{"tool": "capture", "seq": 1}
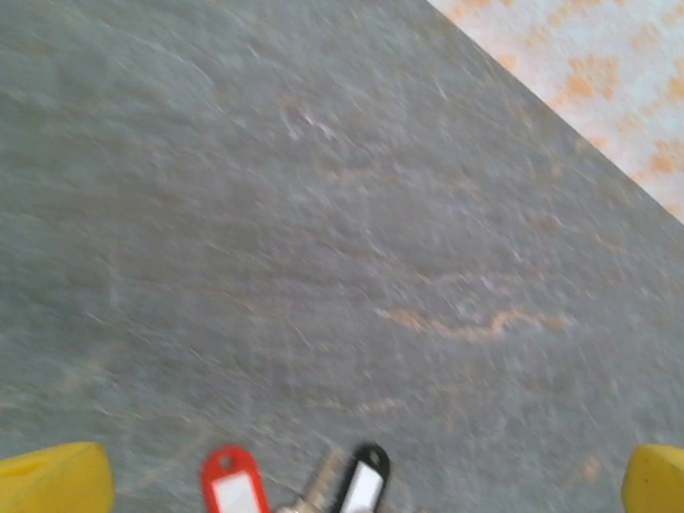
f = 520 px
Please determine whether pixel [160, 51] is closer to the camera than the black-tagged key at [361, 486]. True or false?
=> false
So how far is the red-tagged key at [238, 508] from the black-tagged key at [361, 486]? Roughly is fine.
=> roughly 6 centimetres
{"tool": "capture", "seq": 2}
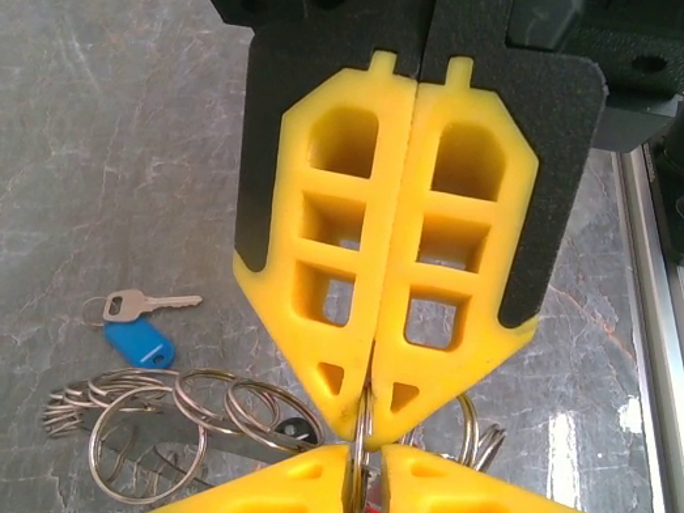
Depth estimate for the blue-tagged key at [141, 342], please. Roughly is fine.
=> About 28 centimetres.
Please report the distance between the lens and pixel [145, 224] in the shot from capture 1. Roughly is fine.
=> 23 centimetres from the camera.
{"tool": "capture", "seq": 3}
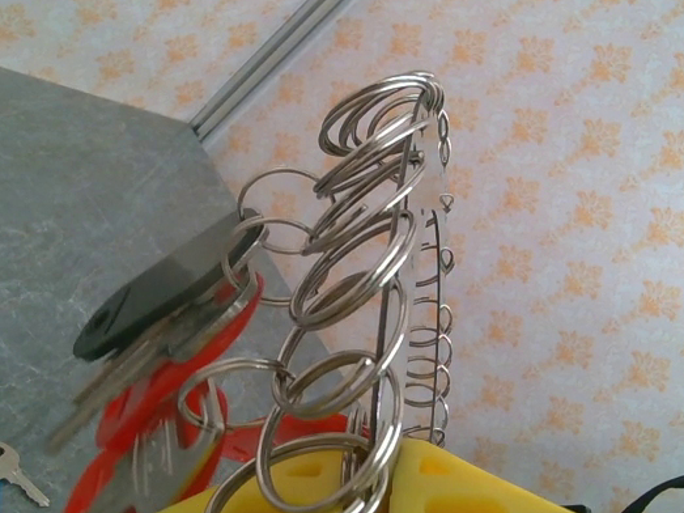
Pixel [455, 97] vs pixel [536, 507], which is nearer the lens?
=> Pixel [536, 507] is nearer.
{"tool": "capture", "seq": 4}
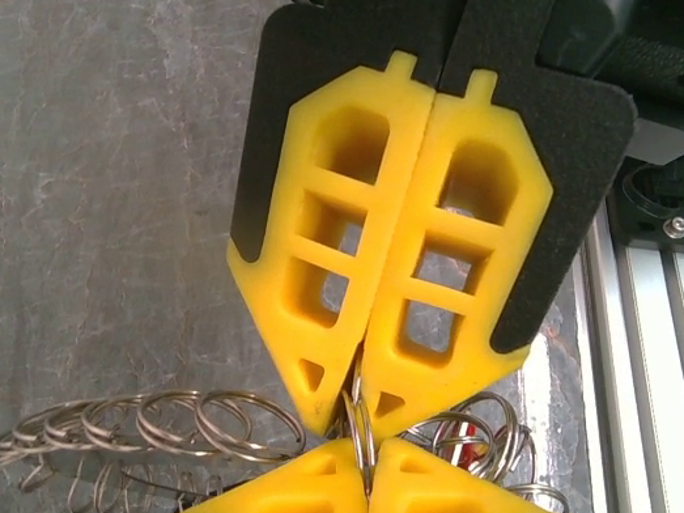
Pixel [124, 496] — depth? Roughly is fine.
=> I'd say 24 centimetres.
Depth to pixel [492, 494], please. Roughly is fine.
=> 7 centimetres, roughly.
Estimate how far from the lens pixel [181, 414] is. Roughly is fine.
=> 26 centimetres, roughly.
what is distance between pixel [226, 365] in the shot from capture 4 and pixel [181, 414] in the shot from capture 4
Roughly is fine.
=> I get 3 centimetres.
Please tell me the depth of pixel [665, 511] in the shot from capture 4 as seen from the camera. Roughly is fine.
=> Pixel [665, 511] in the shot from capture 4 sits about 24 centimetres away.
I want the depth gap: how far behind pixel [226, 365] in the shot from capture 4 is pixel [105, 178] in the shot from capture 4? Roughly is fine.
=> It's 6 centimetres deeper.
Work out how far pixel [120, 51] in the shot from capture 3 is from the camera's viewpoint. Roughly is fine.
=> About 68 centimetres.
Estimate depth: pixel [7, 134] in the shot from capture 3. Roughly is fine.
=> The depth is 52 centimetres.
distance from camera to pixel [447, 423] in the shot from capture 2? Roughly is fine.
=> I'd say 26 centimetres.
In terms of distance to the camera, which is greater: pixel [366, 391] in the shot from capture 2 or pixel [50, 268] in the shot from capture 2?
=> Pixel [50, 268] in the shot from capture 2 is deeper.
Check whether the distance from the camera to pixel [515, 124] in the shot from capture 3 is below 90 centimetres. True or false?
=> true
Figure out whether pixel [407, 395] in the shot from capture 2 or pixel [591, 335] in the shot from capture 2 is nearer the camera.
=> The nearer one is pixel [407, 395] in the shot from capture 2.
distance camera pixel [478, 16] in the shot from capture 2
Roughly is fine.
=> Maybe 7 centimetres.
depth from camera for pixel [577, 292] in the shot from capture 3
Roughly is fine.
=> About 68 centimetres.
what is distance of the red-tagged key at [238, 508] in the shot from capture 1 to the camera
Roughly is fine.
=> I'd estimate 20 centimetres.
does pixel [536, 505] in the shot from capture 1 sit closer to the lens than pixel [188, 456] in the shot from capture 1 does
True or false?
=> false
